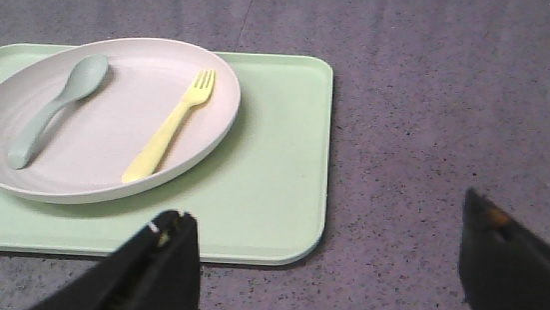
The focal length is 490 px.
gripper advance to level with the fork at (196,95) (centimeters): 35.3
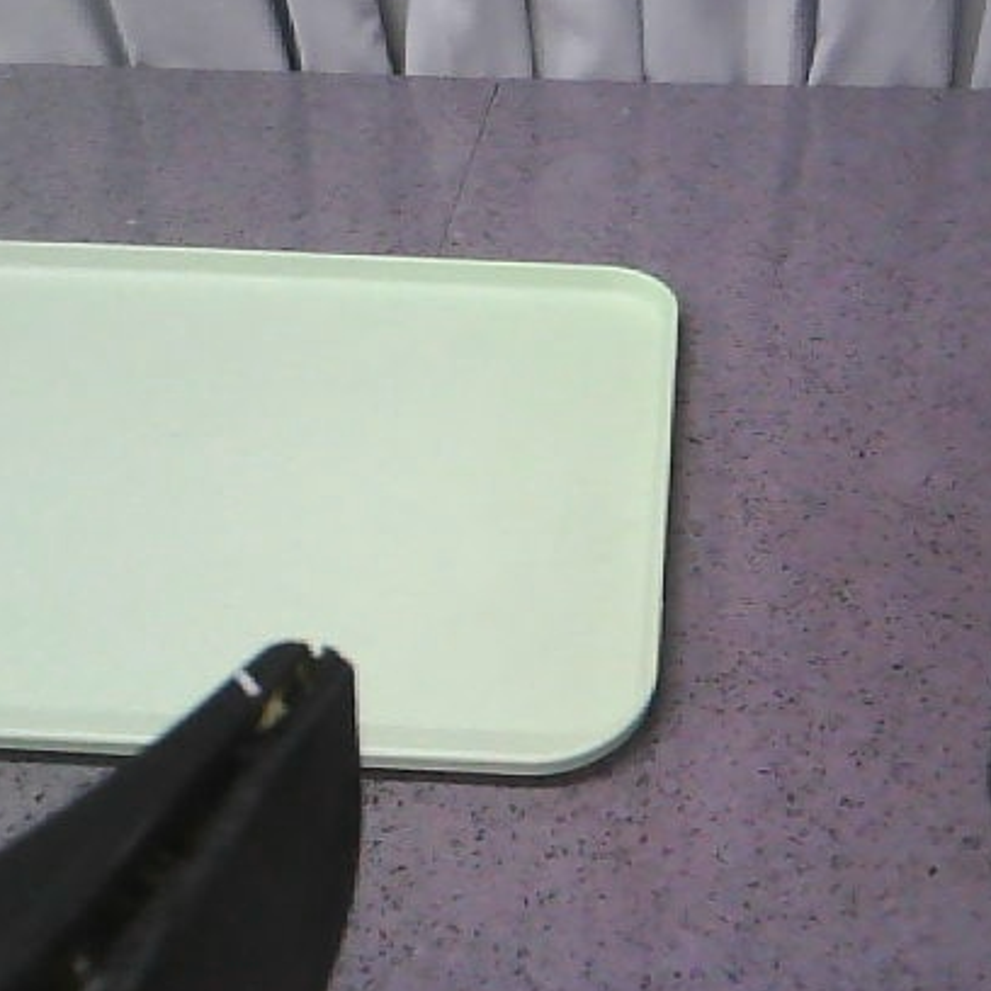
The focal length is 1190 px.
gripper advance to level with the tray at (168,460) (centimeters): 30.3
